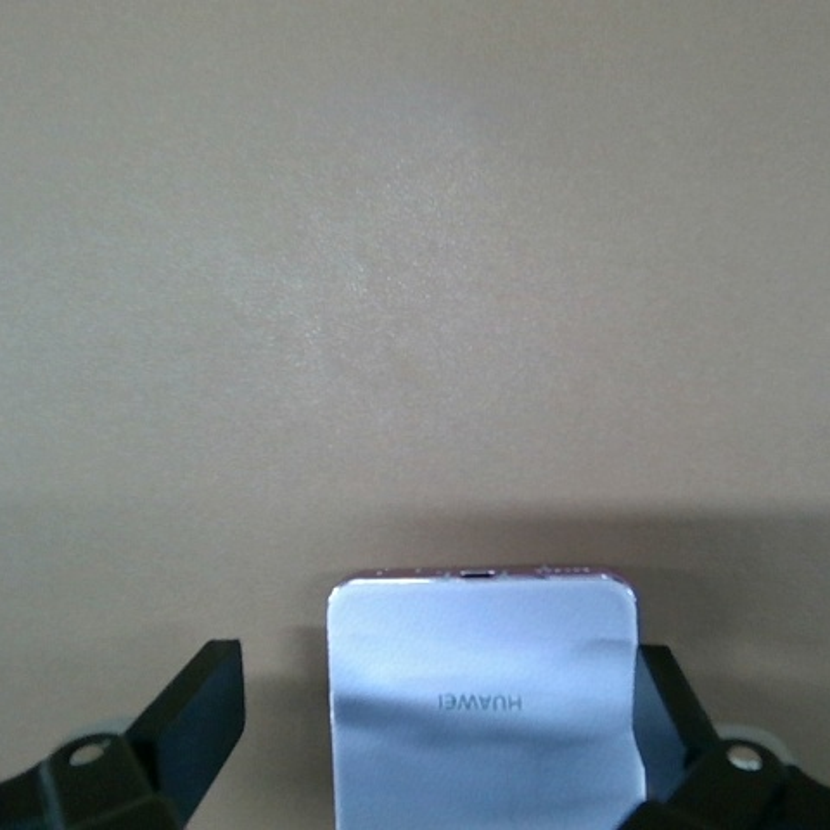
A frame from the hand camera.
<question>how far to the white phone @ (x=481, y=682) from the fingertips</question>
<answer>0.8 in.</answer>
